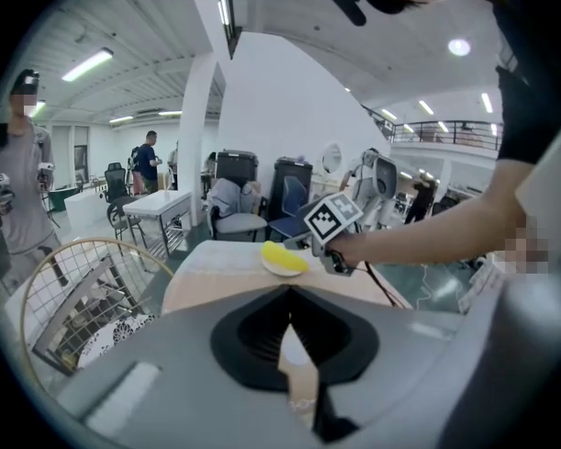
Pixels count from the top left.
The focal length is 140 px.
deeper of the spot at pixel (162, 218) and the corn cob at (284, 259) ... the spot at pixel (162, 218)
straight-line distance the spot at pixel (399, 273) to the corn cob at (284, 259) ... 2.04 m
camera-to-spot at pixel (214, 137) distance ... 4.14 m
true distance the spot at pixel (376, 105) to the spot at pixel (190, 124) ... 7.93 m
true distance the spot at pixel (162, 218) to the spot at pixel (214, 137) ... 4.49 m
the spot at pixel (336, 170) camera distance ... 2.81 m
